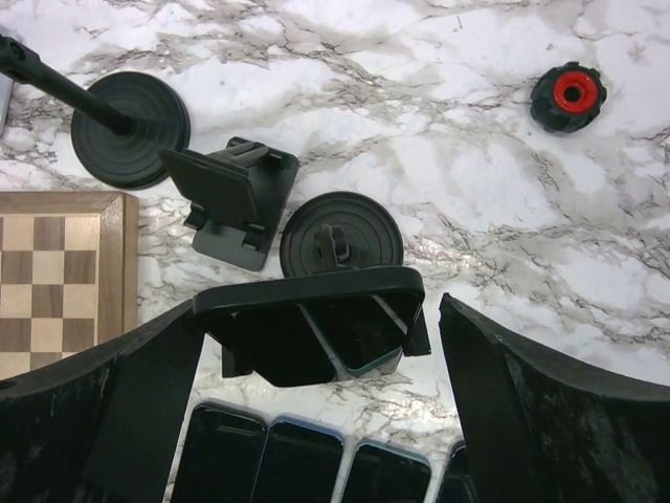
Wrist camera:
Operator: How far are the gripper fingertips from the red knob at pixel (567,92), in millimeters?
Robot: About 332 millimeters
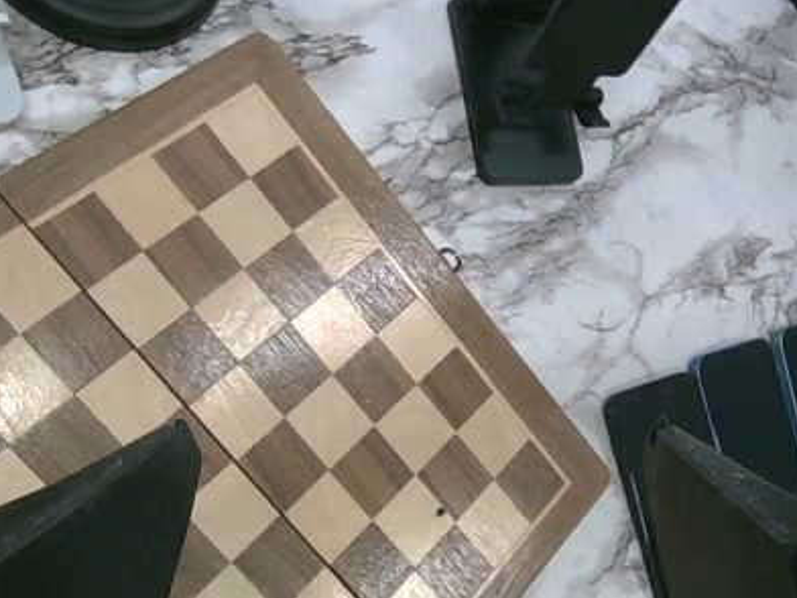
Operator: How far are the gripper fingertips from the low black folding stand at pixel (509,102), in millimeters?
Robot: About 316 millimeters
